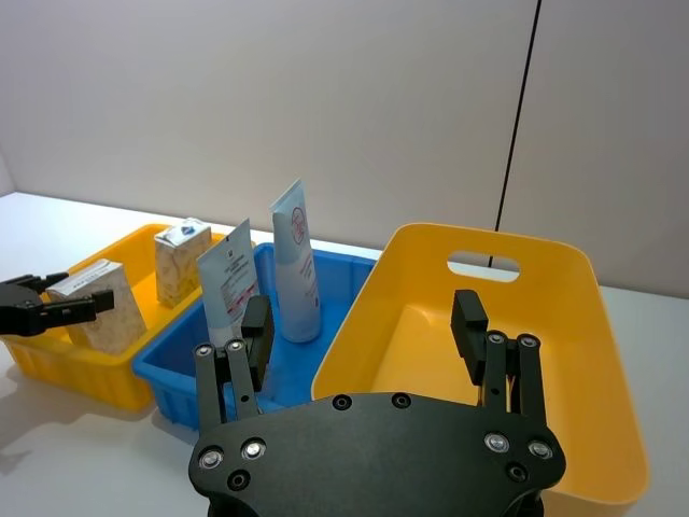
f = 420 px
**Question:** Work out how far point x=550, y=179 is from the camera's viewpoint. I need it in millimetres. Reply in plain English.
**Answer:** Point x=550, y=179 appears at a camera distance of 549 mm.

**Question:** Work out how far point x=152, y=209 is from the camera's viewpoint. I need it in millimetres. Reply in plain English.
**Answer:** Point x=152, y=209 appears at a camera distance of 797 mm.

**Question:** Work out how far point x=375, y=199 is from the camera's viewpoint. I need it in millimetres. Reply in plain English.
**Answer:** Point x=375, y=199 appears at a camera distance of 644 mm.

